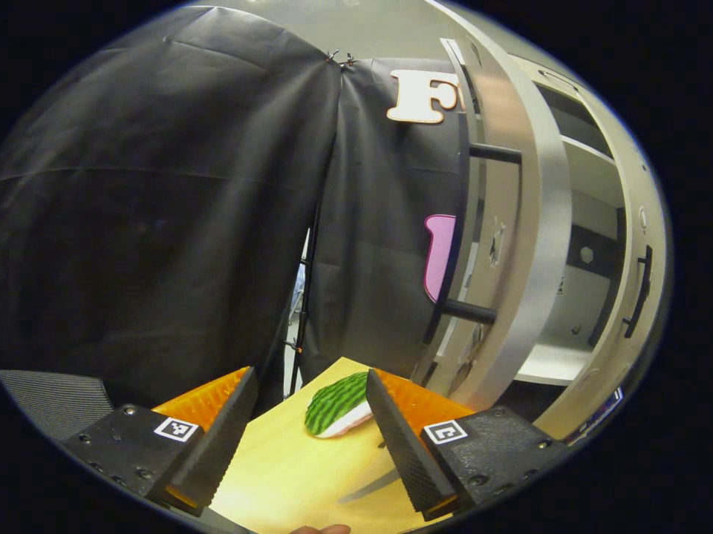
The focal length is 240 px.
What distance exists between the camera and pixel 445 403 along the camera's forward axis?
96 millimetres

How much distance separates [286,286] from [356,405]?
0.360 meters

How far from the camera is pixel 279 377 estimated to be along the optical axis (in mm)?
663

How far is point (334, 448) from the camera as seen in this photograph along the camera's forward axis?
0.354 m

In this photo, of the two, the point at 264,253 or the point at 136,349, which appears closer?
the point at 136,349

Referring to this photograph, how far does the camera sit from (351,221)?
0.641 meters

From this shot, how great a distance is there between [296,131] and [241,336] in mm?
579

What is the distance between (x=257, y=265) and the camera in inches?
18.96

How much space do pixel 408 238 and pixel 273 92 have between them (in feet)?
1.808

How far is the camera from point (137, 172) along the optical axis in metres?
0.219

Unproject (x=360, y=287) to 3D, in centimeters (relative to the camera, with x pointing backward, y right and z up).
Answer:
(-66.9, 1.2, -6.5)

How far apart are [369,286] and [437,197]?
0.331m

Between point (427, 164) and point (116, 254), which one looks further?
point (427, 164)

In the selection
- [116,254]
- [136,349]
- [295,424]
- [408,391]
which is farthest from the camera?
[295,424]

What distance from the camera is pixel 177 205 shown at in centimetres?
30.1

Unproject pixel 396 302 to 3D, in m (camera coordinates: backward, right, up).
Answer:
(-0.637, 0.112, -0.108)

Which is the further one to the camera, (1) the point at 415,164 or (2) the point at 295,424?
(1) the point at 415,164

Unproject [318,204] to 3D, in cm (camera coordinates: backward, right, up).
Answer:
(-60.9, -9.8, 19.1)

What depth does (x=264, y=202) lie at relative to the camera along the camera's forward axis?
18.04 inches

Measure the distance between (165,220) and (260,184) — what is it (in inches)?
8.46

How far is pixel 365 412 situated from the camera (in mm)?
384

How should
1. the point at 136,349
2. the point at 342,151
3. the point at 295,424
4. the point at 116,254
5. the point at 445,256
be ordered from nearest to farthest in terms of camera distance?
1. the point at 116,254
2. the point at 136,349
3. the point at 295,424
4. the point at 445,256
5. the point at 342,151

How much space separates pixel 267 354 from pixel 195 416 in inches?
22.48
